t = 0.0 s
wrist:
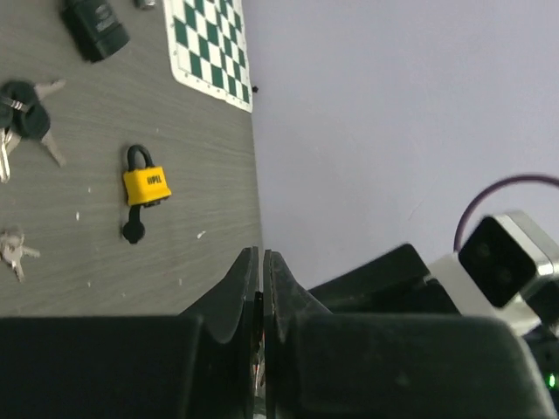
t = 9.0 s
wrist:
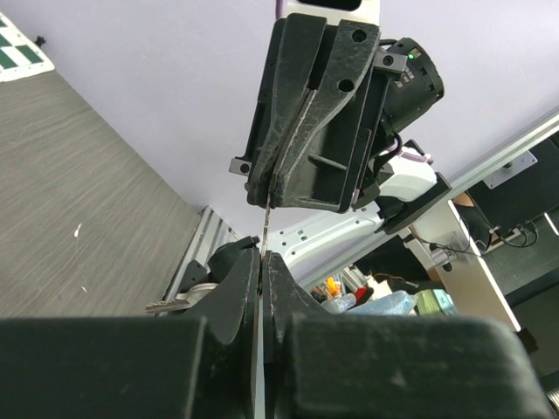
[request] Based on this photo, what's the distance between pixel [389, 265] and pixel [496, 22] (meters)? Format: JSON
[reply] {"estimate_m": 1.05}
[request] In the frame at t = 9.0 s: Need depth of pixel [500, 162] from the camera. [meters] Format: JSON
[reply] {"estimate_m": 0.78}
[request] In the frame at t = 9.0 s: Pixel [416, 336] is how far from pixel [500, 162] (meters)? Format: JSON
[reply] {"estimate_m": 0.87}
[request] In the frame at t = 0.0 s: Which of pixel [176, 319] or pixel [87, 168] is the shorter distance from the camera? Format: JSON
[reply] {"estimate": "pixel [176, 319]"}
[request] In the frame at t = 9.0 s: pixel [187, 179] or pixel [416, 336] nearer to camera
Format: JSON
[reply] {"estimate": "pixel [416, 336]"}
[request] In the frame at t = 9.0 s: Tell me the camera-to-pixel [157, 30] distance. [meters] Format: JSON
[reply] {"estimate_m": 0.69}
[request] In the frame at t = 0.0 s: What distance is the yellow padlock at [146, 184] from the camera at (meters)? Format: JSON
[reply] {"estimate_m": 0.39}
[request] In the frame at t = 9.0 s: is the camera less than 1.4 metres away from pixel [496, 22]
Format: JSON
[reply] {"estimate": true}
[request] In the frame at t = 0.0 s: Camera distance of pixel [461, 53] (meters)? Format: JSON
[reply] {"estimate_m": 0.75}
